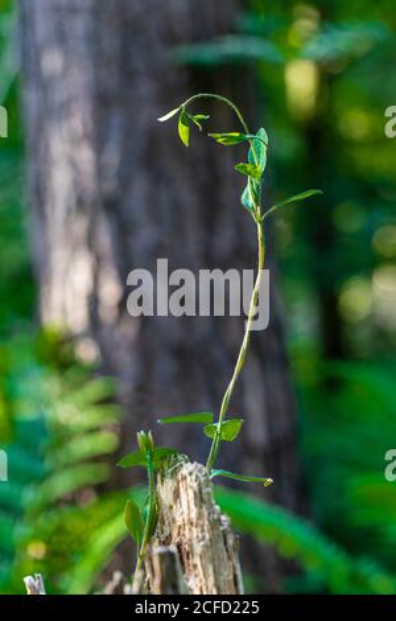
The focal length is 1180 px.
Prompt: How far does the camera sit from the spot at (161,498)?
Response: Estimated at 27.3 in.

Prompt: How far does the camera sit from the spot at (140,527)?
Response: Estimated at 27.2 in.

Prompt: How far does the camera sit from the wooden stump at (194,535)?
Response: Estimated at 26.6 in.

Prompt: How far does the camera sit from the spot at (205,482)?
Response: Estimated at 26.4 in.

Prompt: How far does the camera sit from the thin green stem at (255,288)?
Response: Estimated at 25.5 in.

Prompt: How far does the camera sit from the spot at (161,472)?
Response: Estimated at 27.4 in.

